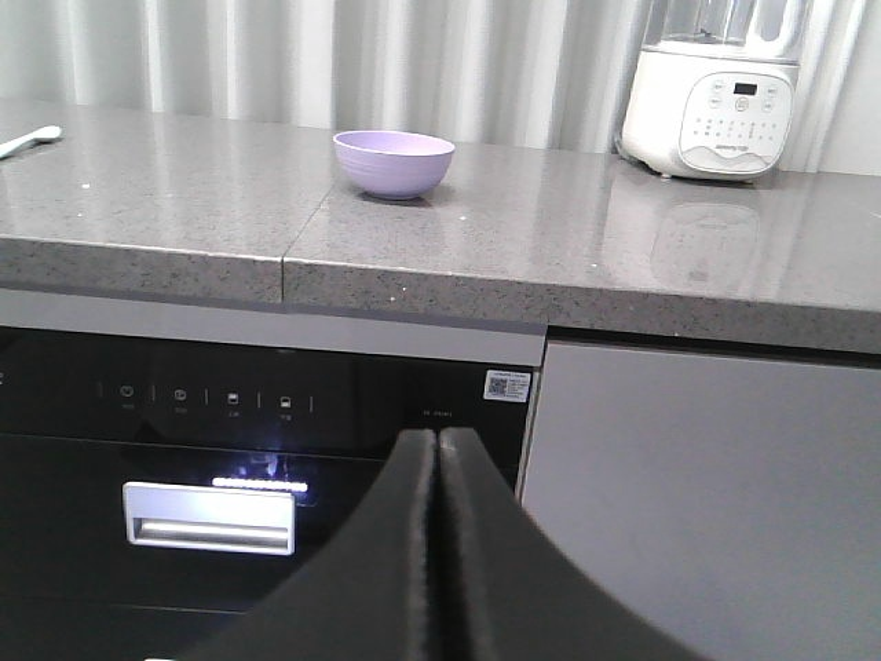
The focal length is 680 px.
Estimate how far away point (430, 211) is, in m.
0.730
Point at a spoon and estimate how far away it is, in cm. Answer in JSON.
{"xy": [28, 138], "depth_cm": 82.7}
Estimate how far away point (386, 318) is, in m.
0.588
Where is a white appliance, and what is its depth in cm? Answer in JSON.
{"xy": [715, 98], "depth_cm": 91.1}
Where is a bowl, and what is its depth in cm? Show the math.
Location: (393, 161)
Opposite edges: (337, 165), (449, 165)
Span in pixels = 449 - 337 = 112 px
Real span ≈ 12.0 cm
Depth = focal length * real span / span in pixels = 680 * 12.0 / 112 = 72.9 cm
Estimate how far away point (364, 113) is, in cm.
116.7
